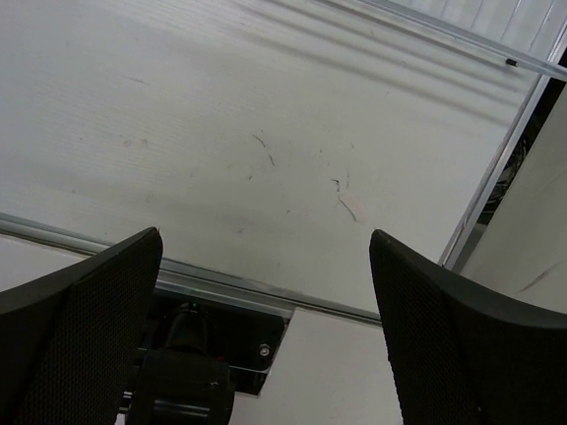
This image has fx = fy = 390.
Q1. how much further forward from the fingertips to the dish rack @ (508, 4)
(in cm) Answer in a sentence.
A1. The remaining forward travel before the fingers are even with the dish rack @ (508, 4) is 26.9 cm.

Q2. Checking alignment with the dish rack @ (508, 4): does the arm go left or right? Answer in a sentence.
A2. To line up with the dish rack @ (508, 4), the gripper must shift right.

